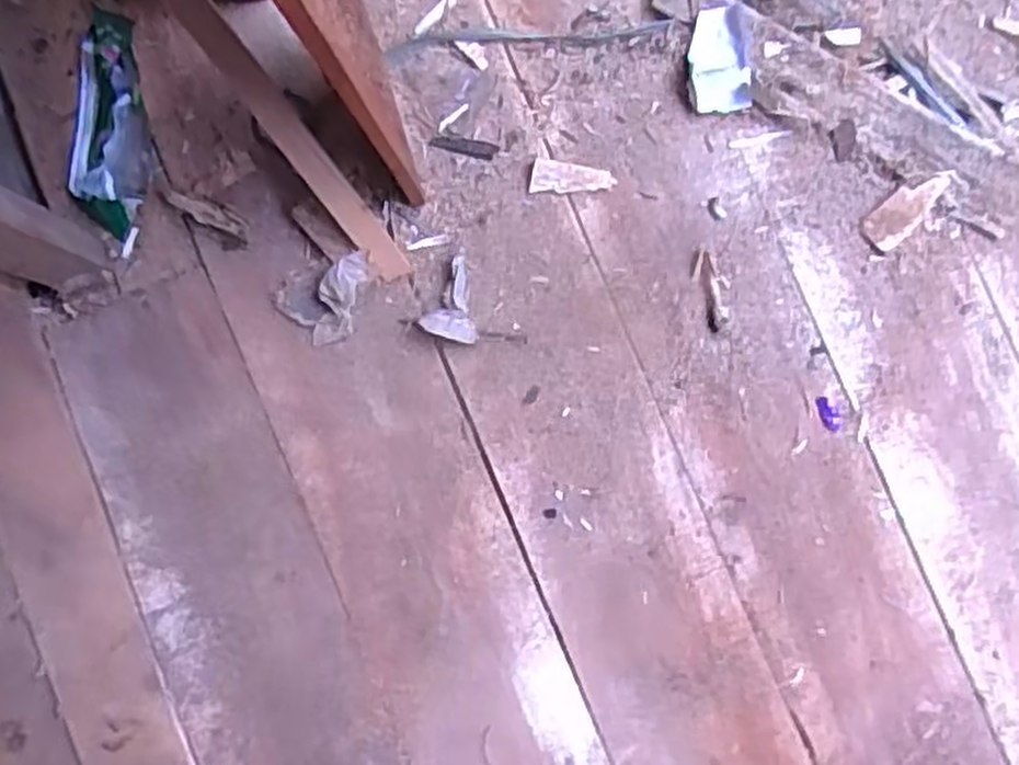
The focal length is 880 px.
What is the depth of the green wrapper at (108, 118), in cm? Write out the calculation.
Endpoints: (125, 16), (103, 228)
Actual span ≈ 20.3 cm
Span in pixels = √((125 − 103)² + (228 − 16)²) = 213 px
Distance from the camera = focal length × actual span / span in pixels = 880 × 20.3 / 213 = 83.9 cm
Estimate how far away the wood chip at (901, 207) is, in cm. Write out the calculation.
Endpoints: (868, 243), (953, 171)
Actual span ≈ 11.0 cm
Span in pixels = √((953 − 868)² + (243 − 171)²) = 111 px
Distance from the camera = focal length × actual span / span in pixels = 880 × 11.0 / 111 = 87.2 cm
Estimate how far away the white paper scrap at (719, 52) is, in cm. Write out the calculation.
Endpoints: (715, 6), (721, 114)
Actual span ≈ 10.8 cm
Span in pixels = √((721 − 715)² + (114 − 6)²) = 108 px
Distance from the camera = focal length × actual span / span in pixels = 880 × 10.8 / 108 = 88.0 cm
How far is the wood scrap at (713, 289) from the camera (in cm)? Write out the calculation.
Endpoints: (698, 248), (725, 329)
Actual span ≈ 8.3 cm
Span in pixels = √((725 − 698)² + (329 − 248)²) = 85 px
Distance from the camera = focal length × actual span / span in pixels = 880 × 8.3 / 85 = 85.9 cm
